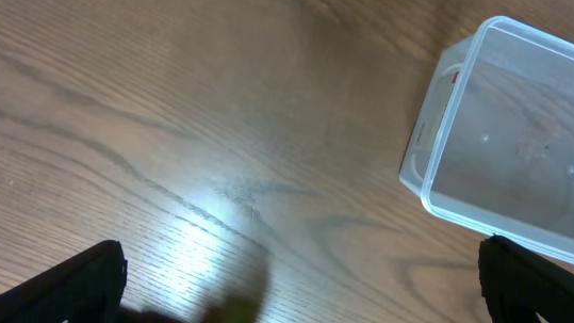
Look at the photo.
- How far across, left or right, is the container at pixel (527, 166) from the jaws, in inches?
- 10.1 in right.
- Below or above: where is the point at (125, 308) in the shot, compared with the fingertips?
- Below.
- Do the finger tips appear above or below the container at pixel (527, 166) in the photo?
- Below.
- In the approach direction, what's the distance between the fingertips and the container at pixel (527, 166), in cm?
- Approx. 28.3 cm.
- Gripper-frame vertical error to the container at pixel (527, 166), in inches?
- 5.8 in down.
